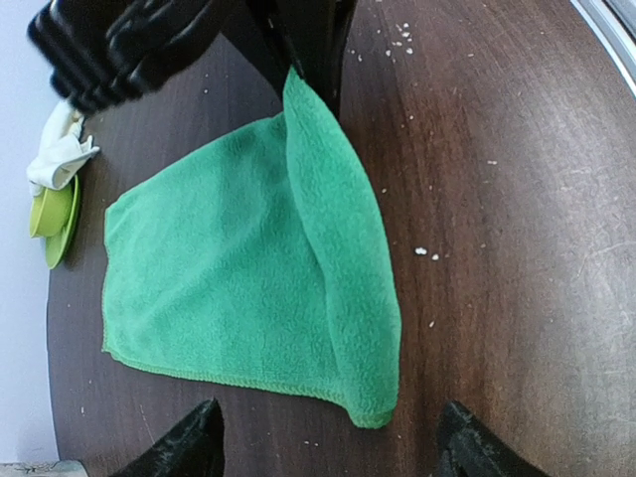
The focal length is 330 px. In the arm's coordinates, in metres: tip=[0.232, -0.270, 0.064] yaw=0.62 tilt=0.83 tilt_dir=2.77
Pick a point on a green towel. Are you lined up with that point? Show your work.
Green towel: pixel (250, 275)
Spot straight below the gripper: (356, 410)
Gap right in the picture ≈ -0.069 m
Gap up in the picture ≈ 0.055 m
Picture right, in the arm's axes = (cos(yaw), sin(yaw)) = (cos(0.62), sin(0.62)) = (0.814, 0.581)
Picture up, in the arm's axes = (-sin(yaw), cos(yaw)) = (-0.581, 0.814)
Move = gap right × picture right + gap up × picture up = -0.069 × (0.814, 0.581) + 0.055 × (-0.581, 0.814) = (-0.088, 0.005) m
Target = tip + move = (0.232, -0.270) + (-0.088, 0.005) = (0.144, -0.265) m
Length of the move = √((-0.088)² + 0.005²) = 0.088 m
Lined up (within 0.02 m)? 0.088 ≥ 0.02, so no
